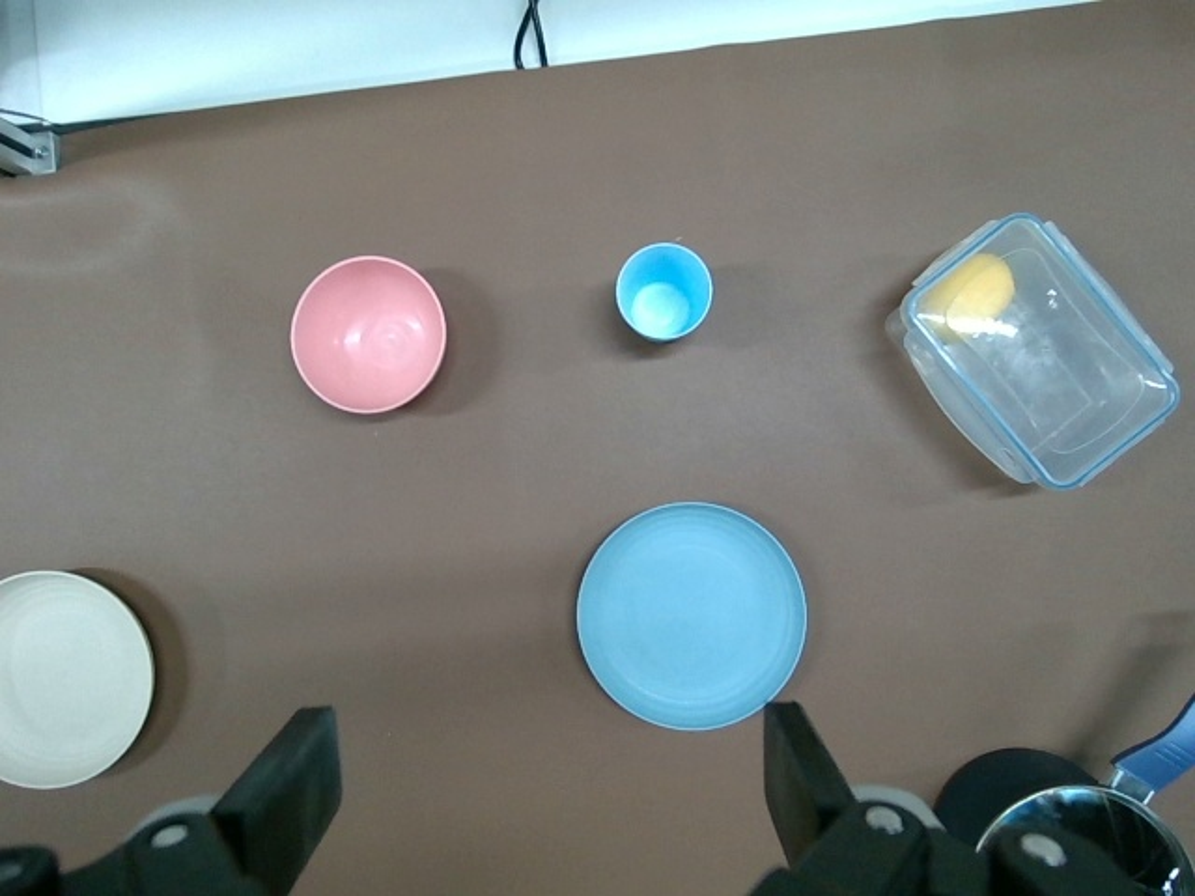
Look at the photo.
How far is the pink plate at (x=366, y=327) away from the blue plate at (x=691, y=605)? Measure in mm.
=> 383 millimetres
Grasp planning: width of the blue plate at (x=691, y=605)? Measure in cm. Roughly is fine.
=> 20 centimetres
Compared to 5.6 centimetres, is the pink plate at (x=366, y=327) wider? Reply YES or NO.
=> YES
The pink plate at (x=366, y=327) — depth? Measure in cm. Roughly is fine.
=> 65 centimetres
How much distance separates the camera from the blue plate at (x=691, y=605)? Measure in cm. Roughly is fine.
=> 65 centimetres
